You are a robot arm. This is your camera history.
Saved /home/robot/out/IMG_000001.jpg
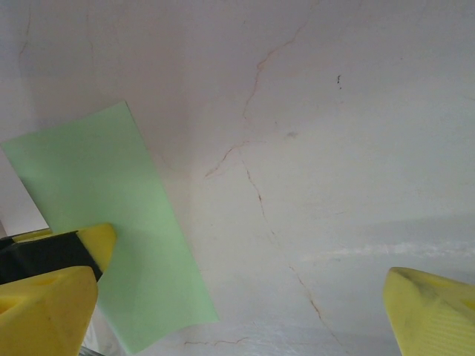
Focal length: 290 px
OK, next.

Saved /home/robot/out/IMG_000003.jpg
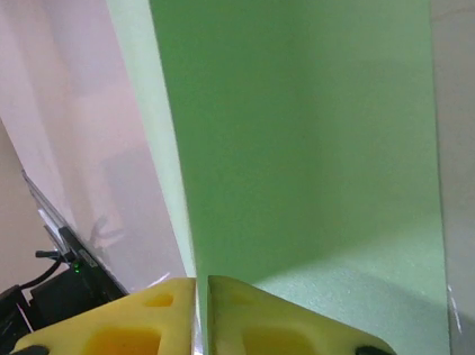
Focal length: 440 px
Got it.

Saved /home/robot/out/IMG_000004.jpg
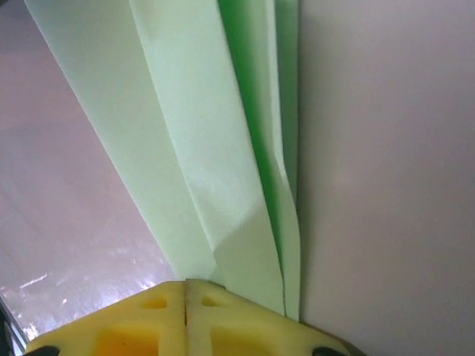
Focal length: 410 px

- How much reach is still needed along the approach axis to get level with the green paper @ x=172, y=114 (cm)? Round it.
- 1 cm
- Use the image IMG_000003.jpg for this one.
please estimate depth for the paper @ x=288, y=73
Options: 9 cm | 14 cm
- 9 cm
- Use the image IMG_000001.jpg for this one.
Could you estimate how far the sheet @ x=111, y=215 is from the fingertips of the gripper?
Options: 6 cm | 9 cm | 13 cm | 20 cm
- 20 cm
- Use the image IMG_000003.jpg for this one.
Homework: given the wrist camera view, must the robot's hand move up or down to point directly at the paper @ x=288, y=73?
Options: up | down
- up
